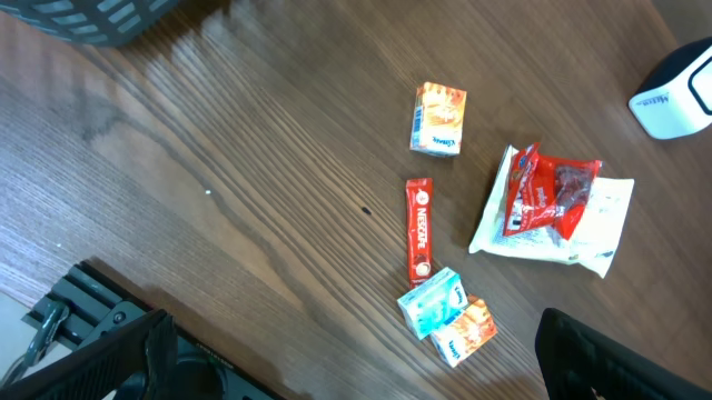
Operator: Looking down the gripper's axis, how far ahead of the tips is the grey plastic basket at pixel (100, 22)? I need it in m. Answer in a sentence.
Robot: The remaining forward travel before the fingers are even with the grey plastic basket at pixel (100, 22) is 0.225 m.
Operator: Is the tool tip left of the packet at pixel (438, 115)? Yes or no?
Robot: Yes
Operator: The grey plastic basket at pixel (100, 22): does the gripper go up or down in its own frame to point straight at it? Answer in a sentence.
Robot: In the gripper's own frame, pointing straight at the grey plastic basket at pixel (100, 22) requires the gripper to move up.
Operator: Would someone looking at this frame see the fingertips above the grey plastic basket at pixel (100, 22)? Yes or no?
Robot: No.
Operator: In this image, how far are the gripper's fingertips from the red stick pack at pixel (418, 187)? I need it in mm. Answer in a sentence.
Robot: Measured at the fingertips, my distance to the red stick pack at pixel (418, 187) is 331 mm.
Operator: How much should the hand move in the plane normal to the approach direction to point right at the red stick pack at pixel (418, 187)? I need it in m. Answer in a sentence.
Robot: To center the red stick pack at pixel (418, 187) on the tool axis, the gripper moves 0.071 m to the right and 0.096 m down.
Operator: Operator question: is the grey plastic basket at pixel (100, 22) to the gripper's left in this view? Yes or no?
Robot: Yes
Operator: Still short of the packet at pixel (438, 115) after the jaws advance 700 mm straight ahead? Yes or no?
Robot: No
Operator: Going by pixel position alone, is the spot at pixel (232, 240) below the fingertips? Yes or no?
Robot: No.
